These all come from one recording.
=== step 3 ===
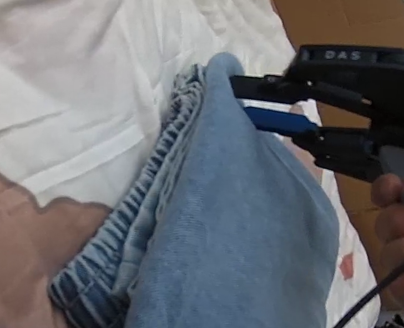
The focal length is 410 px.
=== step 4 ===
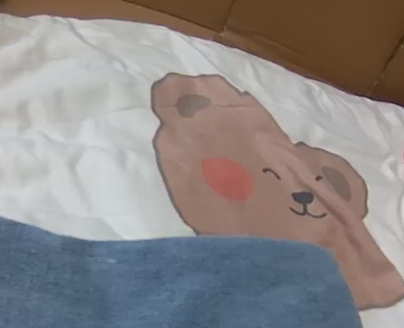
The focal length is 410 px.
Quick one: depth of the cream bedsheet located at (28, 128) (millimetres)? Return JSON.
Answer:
{"value_mm": 245}
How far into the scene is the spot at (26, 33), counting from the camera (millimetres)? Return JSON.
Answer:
{"value_mm": 304}
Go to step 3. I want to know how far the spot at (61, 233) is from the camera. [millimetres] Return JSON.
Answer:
{"value_mm": 176}
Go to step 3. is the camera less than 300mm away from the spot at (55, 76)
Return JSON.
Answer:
{"value": true}
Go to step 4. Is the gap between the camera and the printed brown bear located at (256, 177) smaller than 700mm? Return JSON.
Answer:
{"value": true}
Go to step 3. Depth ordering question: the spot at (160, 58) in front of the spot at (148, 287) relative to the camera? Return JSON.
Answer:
{"value": false}
